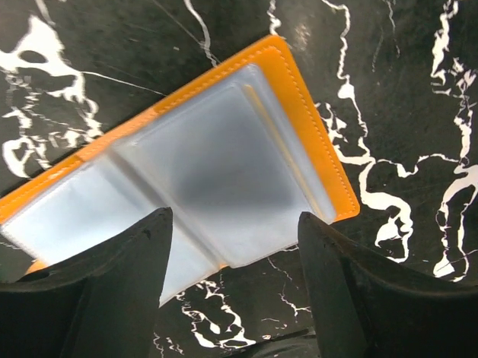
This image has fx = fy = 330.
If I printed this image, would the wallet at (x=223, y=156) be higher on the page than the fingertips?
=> yes
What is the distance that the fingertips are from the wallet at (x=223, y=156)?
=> 1.1 inches
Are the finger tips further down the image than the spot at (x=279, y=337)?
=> no
